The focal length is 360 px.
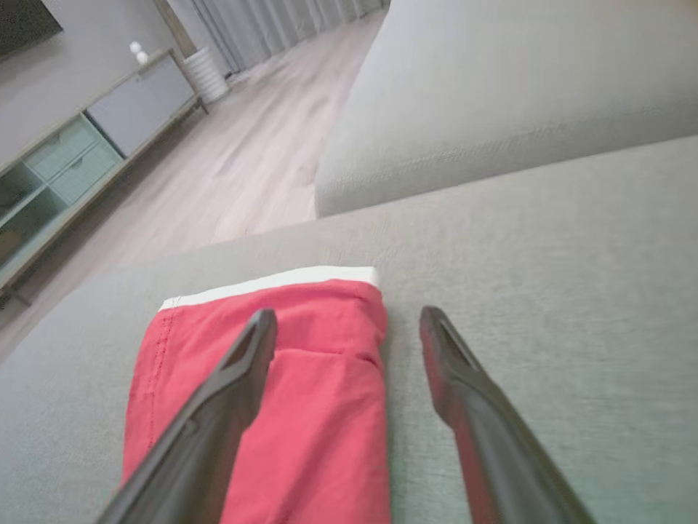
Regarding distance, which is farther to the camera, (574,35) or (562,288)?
(574,35)

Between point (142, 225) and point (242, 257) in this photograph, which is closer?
point (242, 257)

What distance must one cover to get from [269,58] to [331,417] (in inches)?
158.50

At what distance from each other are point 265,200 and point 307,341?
126.0 cm

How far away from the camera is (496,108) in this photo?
0.454m

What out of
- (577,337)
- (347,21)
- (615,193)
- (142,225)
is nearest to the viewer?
(577,337)

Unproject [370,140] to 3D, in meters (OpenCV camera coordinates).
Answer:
(0.031, -0.174, 0.533)

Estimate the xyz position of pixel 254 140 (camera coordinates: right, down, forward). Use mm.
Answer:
(-500, -639, 1940)

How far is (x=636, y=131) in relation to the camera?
1.263 feet

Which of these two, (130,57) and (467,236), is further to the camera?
(130,57)

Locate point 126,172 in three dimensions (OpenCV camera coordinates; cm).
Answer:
(-164.1, -66.3, 264.5)

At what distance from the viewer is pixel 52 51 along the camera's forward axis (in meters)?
2.163

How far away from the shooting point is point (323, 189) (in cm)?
55.1

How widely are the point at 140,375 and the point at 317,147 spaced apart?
142.7 cm

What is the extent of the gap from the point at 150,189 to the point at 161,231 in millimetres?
686

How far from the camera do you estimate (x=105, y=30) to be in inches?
98.15

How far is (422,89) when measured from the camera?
0.555 m

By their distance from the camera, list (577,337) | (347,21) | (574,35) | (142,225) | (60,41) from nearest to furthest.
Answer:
(577,337) < (574,35) < (142,225) < (60,41) < (347,21)

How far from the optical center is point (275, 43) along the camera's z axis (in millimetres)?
3472

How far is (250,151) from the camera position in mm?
1852

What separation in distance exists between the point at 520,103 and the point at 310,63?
258.9 cm

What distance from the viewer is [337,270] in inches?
8.90

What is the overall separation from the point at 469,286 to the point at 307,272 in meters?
0.106
